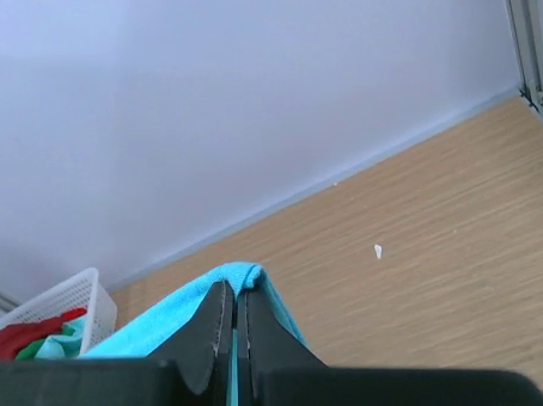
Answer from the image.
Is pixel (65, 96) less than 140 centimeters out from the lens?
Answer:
yes
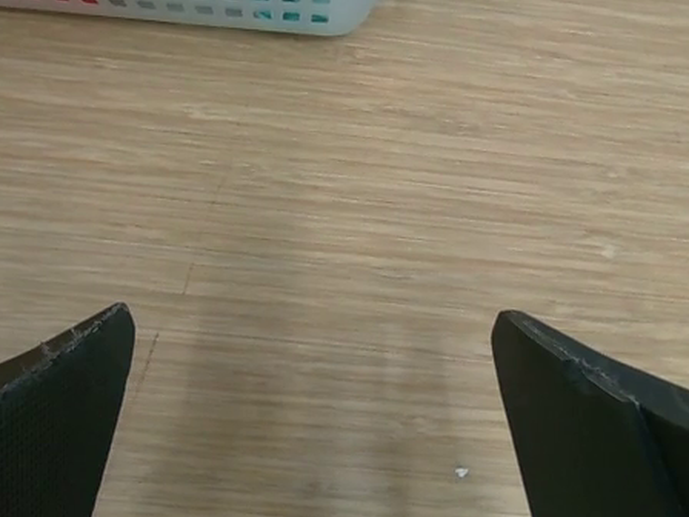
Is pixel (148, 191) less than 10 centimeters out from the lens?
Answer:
no
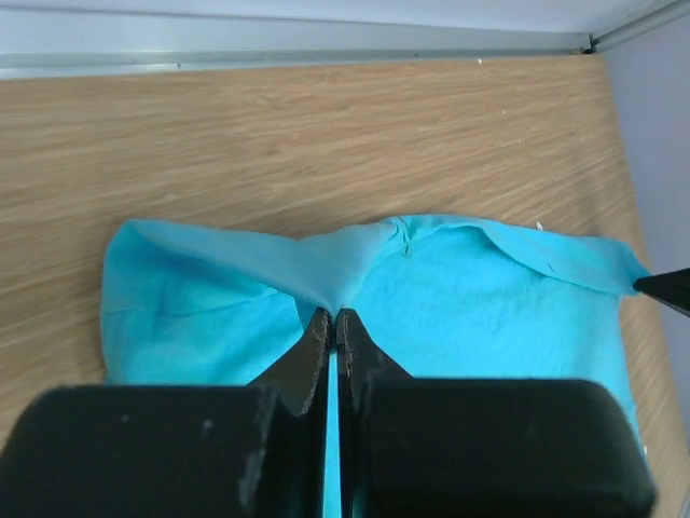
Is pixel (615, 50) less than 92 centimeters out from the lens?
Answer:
yes
